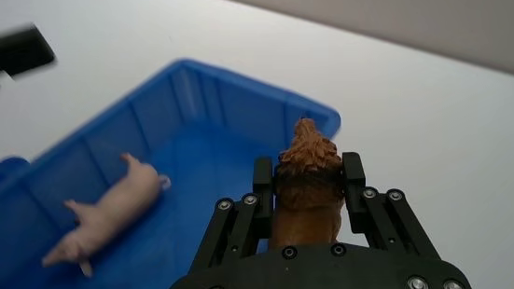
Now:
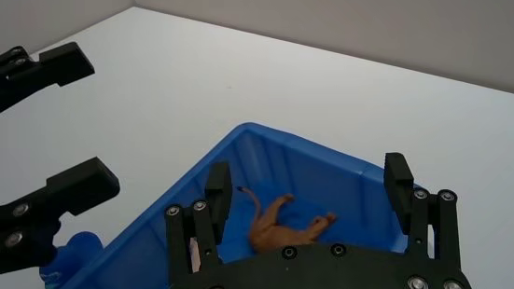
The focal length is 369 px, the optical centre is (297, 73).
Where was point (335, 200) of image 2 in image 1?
[262, 128]
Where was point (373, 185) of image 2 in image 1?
[294, 108]
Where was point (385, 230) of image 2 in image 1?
hidden
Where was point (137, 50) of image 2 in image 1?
[73, 1]
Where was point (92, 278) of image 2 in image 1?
[24, 183]
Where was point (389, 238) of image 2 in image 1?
hidden
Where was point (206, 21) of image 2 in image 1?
out of view
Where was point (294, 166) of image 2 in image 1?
[226, 98]
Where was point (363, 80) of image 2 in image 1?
[298, 36]
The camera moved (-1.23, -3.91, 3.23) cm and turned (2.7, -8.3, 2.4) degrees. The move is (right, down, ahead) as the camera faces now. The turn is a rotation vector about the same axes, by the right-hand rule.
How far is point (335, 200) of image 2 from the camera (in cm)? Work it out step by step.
Match in image 1: (262, 128)
Lens distortion: small
With the camera's turn undone = (262, 128) rotated by (-2.7, 8.3, -2.4) degrees = (318, 146)
Shift in y = 146 - 200 = -54 px
Pixels from centre = 146 - 73 = 73 px
Depth = (focal length * move down - pixels from centre * move ahead) / shift = (369 * (-3.91) - 73 * 3.23) / (-54) = (-1442.79 - 235.79) / (-54) = -1678.58 / (-54) = 31.1 cm
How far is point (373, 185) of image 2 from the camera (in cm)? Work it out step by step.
Match in image 1: (294, 108)
Lens distortion: small
With the camera's turn undone = (294, 108) rotated by (-2.7, 8.3, -2.4) degrees = (350, 125)
Shift in y = 125 - 185 = -60 px
Pixels from centre = 125 - 73 = 52 px
Depth = (focal length * move down - pixels from centre * move ahead) / shift = (369 * (-3.91) - 52 * 3.23) / (-60) = (-1442.79 - 167.96) / (-60) = -1610.75 / (-60) = 26.8 cm
